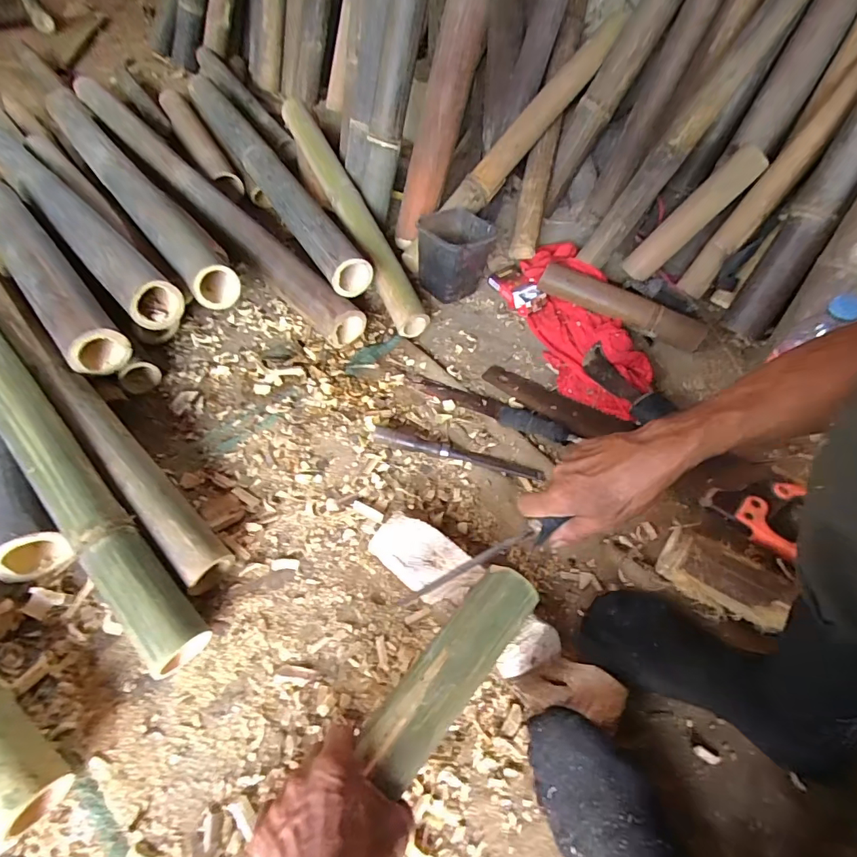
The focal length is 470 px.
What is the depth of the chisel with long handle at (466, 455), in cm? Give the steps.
Edges: (372, 432), (545, 476)
True size ≈ 25.2 cm
Size in pixels = √((545 − 372)² + (476 − 432)²) = 179 px
Depth = focal length × true size / size in pixels = 470 × 25.2 / 179 = 66.2 cm
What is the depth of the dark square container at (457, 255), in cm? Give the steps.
Edges: (454, 208), (454, 302)
True size ≈ 17.3 cm
Size in pixels = 302 − 208 = 94 px
Depth = focal length × true size / size in pixels = 470 × 17.3 / 94 = 86.5 cm
